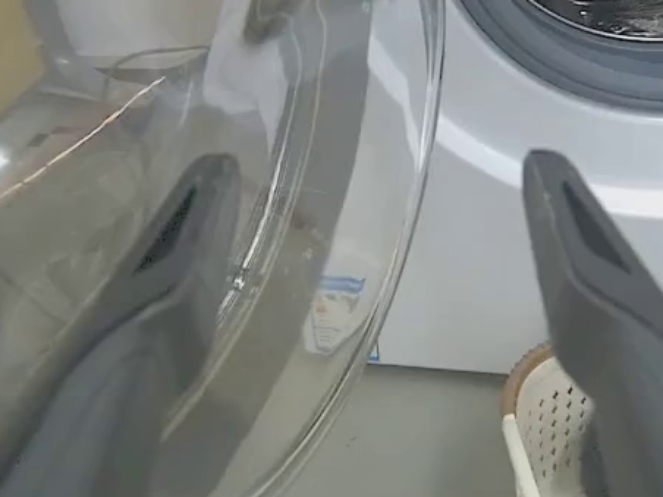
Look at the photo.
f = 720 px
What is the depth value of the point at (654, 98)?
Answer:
Looks like 0.47 meters.
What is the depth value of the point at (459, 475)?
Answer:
Looks like 0.65 meters.
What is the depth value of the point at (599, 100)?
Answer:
Looks like 0.48 meters.
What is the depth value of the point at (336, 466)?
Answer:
Looks like 0.67 meters.
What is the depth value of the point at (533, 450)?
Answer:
Looks like 0.56 meters.
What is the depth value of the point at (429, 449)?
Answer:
Looks like 0.67 meters.
